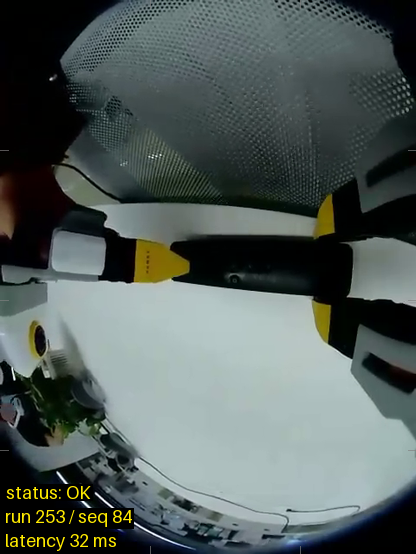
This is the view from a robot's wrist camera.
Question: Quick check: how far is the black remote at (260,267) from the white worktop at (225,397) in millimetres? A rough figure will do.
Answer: roughly 143 mm

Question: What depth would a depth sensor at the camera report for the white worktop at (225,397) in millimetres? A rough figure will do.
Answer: roughly 158 mm

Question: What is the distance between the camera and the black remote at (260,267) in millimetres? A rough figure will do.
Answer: roughly 128 mm

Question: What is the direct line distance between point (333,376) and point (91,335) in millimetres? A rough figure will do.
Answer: roughly 416 mm

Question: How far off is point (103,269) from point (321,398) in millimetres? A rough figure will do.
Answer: roughly 194 mm

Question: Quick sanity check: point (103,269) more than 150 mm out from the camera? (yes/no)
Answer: no

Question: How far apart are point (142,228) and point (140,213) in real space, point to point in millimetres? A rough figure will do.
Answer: roughly 21 mm

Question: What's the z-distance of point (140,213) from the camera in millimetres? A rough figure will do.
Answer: roughly 203 mm

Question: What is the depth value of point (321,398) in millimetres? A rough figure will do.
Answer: roughly 116 mm

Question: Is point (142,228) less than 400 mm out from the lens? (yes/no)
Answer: yes

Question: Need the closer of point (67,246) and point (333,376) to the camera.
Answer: point (67,246)

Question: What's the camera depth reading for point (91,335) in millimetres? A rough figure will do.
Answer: roughly 296 mm

